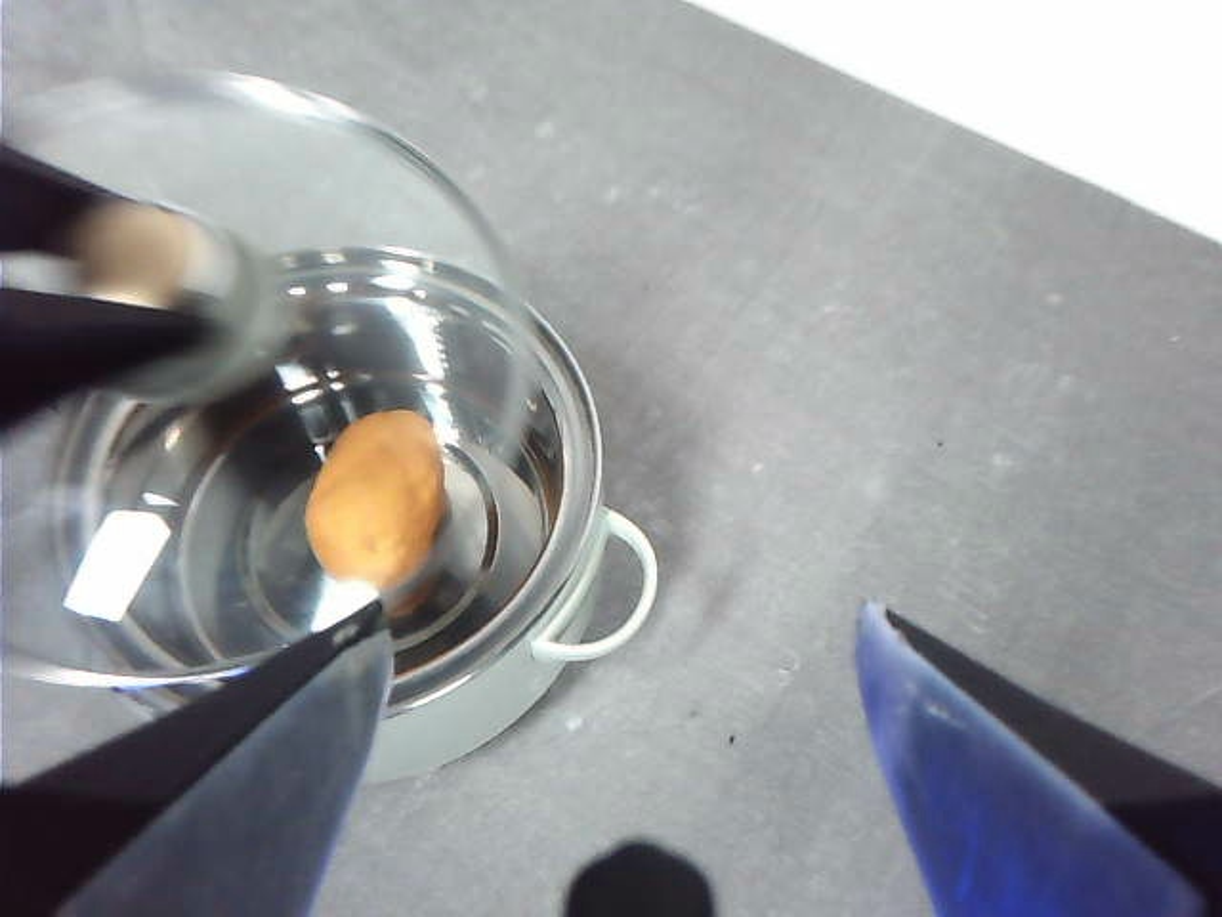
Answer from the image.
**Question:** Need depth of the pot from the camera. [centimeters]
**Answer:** 39.2 centimetres.

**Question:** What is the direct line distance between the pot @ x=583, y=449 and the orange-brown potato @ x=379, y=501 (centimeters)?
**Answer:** 10.0 centimetres.

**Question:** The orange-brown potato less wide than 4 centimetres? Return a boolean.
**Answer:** False

